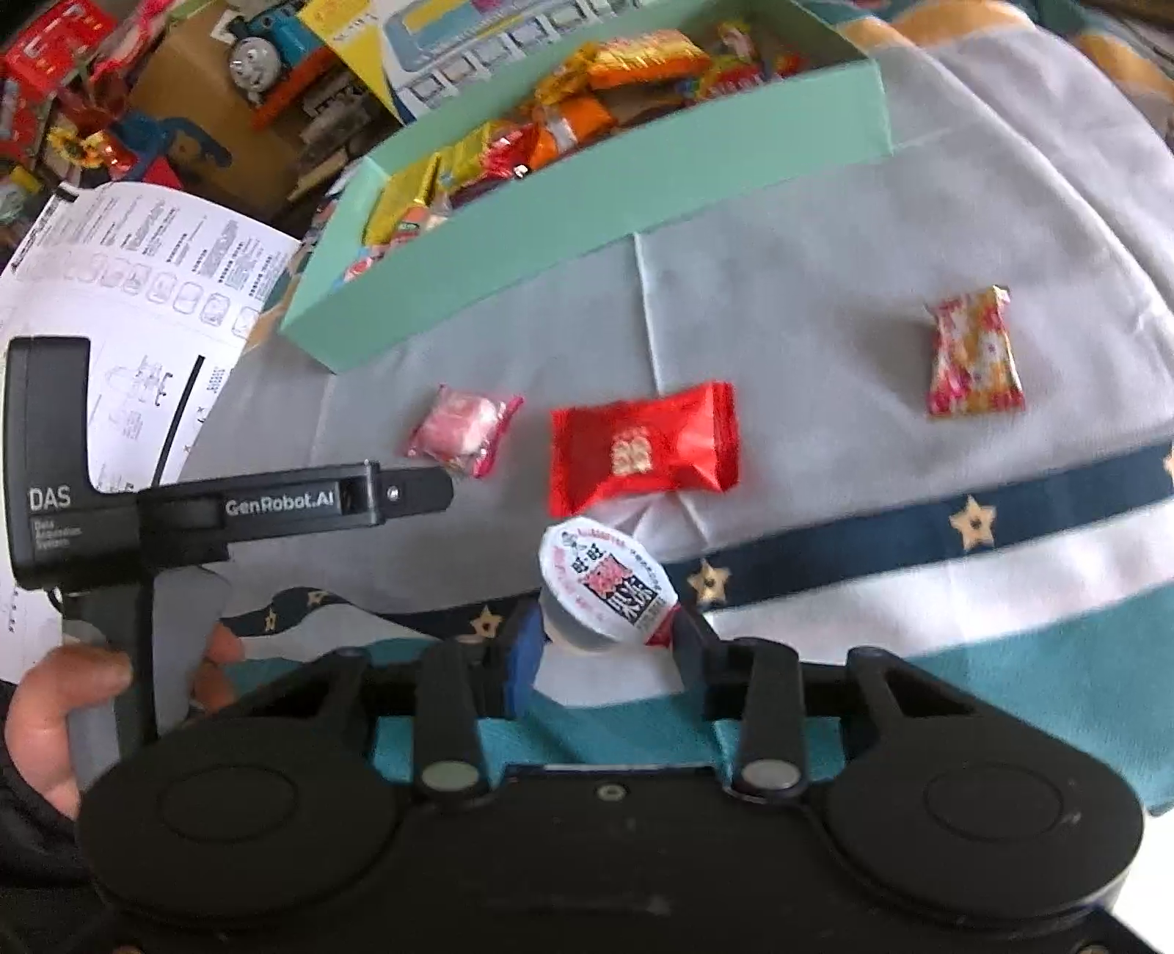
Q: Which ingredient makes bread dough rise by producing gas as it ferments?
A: Yeast
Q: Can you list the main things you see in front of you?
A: Wrapped sweets, a jelly cup, a long box, patterned cloth, printed paper, toys and a handheld device.
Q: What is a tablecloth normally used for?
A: It is normally used to cover and protect a table.
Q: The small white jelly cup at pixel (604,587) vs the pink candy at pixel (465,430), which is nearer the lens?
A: small white jelly cup
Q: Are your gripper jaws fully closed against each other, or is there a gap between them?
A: There is a gap between my gripper jaws, so they aren't fully closed.
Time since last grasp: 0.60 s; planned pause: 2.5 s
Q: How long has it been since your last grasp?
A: It has been 0.60 s since my last grasp.
